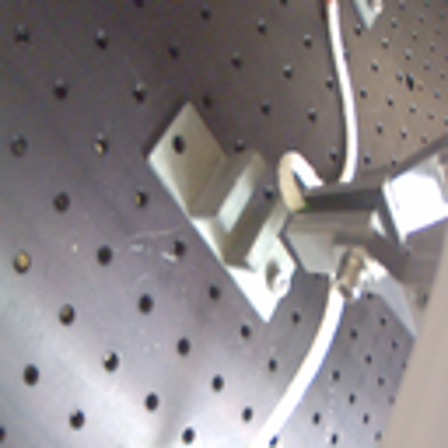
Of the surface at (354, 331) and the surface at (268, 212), the surface at (354, 331) is lower.
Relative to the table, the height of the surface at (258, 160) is 2.8 cm.
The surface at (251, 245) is 2.5 cm above the table.
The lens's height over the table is 15.2 cm.
